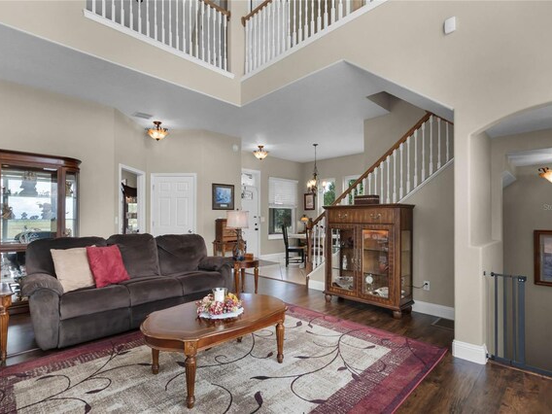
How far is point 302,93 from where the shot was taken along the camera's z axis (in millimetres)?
4533

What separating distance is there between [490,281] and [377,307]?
1476 mm

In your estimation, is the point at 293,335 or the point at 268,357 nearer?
the point at 268,357

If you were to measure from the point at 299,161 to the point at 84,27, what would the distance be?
7093mm

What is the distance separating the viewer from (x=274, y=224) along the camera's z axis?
30.1 feet

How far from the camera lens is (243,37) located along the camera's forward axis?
5.13m

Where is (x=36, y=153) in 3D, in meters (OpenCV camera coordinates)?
(-3.29, -0.74, 4.12)

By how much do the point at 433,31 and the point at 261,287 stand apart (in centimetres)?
426

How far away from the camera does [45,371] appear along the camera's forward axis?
2346 millimetres

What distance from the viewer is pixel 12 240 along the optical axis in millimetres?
3851

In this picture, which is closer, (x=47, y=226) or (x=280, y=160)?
(x=47, y=226)

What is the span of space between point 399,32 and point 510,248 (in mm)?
3559

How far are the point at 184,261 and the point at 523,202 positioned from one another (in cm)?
496

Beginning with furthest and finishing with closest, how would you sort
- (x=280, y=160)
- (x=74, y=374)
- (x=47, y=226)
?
1. (x=280, y=160)
2. (x=47, y=226)
3. (x=74, y=374)

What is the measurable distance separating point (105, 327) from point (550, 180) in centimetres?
534

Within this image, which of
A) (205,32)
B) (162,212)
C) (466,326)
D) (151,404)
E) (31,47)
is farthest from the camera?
(162,212)

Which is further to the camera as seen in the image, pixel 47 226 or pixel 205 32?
pixel 205 32

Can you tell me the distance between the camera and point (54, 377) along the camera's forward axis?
89.0 inches

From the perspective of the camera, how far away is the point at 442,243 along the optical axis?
12.9 feet

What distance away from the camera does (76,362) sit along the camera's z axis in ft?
8.18

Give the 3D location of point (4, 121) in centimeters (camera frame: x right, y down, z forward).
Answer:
(-363, -114, 399)

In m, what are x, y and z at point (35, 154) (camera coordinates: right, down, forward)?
(-3.15, -0.69, 3.92)

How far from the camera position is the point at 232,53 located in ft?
16.4
